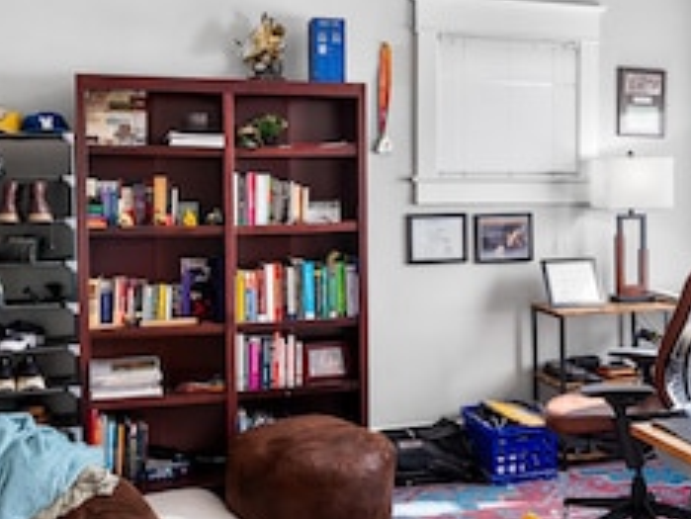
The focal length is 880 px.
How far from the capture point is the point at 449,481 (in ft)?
13.5

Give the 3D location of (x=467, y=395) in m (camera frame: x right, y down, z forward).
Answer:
(0.65, 0.70, 4.61)

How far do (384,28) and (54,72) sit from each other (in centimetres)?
157

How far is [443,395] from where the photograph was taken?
15.0 feet

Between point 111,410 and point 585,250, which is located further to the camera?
point 585,250

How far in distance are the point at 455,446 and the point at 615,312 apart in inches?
43.3

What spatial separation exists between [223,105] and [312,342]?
3.93 ft

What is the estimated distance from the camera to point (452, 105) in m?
4.49

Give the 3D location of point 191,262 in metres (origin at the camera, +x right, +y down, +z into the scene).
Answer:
(-0.70, 0.01, 4.14)

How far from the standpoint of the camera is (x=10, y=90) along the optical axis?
4.02 meters

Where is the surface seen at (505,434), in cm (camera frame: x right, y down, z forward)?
(74, 80, 405)

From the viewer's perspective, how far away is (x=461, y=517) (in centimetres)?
366

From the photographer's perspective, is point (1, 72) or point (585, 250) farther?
point (585, 250)

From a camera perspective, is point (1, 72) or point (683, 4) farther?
point (683, 4)

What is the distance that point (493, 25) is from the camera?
4483mm

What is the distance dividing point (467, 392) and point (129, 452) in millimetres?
1707

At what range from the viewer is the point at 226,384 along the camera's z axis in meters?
4.01

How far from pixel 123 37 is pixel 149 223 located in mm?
891

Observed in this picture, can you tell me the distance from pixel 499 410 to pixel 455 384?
37cm

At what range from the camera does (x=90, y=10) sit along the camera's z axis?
13.4ft

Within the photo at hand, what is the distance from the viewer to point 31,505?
2980mm
